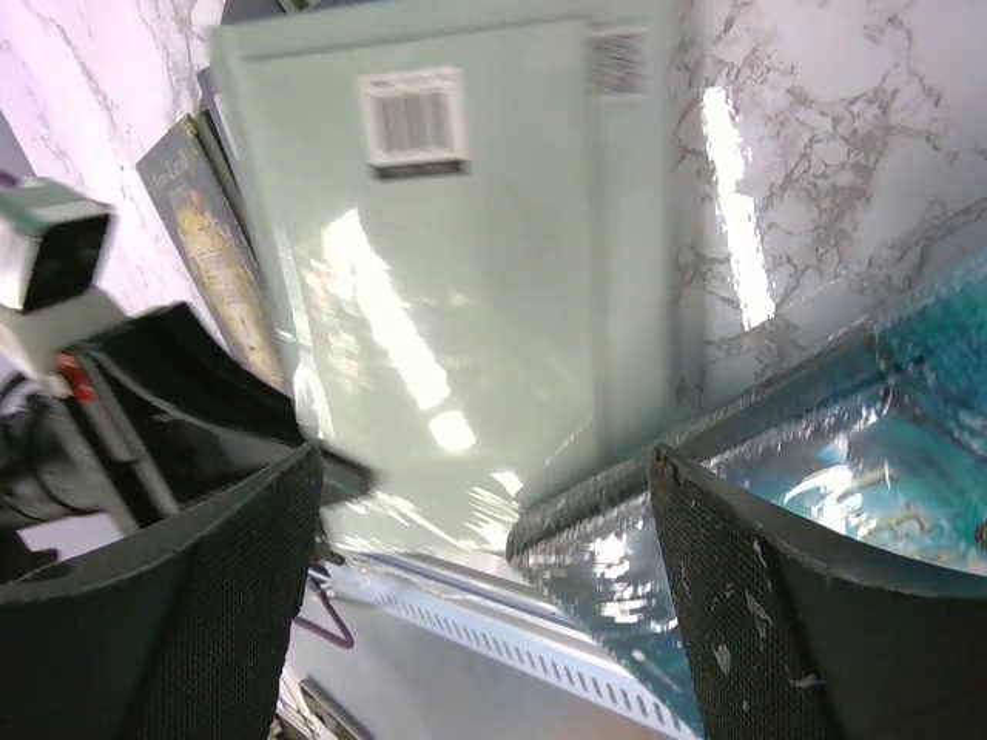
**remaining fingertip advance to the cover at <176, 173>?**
Roughly 26.8 cm.

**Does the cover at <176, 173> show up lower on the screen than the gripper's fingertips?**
No.

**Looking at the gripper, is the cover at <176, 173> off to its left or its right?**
Left.

